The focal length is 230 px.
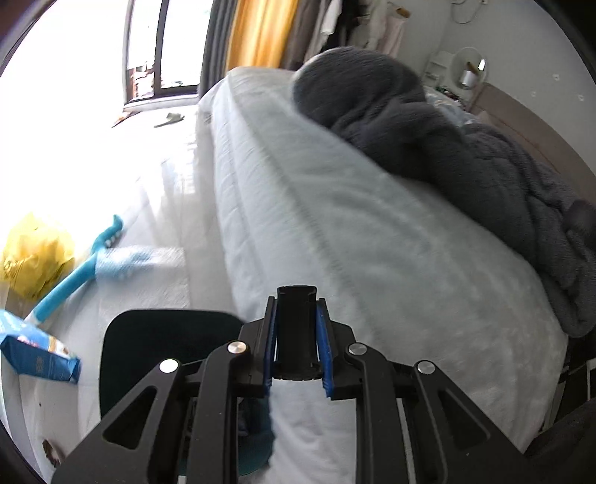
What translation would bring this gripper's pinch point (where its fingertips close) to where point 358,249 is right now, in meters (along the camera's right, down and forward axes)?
(0.049, -0.033, 0.047)

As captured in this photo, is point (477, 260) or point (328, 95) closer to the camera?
point (477, 260)

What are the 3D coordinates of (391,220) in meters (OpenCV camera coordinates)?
(0.090, -0.025, 0.204)

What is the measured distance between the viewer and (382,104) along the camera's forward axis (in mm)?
262

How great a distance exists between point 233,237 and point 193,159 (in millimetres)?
891

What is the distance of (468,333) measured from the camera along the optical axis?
0.132 m

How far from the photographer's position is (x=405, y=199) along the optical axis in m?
0.238

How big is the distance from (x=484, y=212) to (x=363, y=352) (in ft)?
1.187

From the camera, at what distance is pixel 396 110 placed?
236 millimetres

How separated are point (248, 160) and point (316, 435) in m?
0.327

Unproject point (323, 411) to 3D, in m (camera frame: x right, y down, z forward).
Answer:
(0.019, 0.115, 0.130)

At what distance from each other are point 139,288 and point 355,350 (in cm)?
65.5

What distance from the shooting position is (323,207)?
0.681ft

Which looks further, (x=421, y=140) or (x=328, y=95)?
(x=328, y=95)

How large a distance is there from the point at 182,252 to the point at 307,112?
1.760 feet

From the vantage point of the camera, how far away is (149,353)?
0.218 m

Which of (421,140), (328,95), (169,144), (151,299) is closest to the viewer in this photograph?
(421,140)

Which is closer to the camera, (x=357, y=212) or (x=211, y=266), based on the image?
(x=357, y=212)

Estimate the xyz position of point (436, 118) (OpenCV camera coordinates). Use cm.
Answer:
(18.3, -16.8, 22.3)

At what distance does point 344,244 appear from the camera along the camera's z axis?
0.593ft

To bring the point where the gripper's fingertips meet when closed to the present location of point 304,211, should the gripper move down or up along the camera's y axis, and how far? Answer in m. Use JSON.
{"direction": "up", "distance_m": 0.067}

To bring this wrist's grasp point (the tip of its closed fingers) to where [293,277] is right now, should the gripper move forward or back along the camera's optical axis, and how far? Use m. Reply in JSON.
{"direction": "forward", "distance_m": 0.056}

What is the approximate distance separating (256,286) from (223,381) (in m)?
0.173

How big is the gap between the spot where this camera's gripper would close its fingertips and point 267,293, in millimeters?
88

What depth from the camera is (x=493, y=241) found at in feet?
0.919

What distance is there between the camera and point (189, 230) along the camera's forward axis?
2.325 ft

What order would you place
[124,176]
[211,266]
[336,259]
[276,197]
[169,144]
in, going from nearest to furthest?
[336,259]
[276,197]
[211,266]
[124,176]
[169,144]
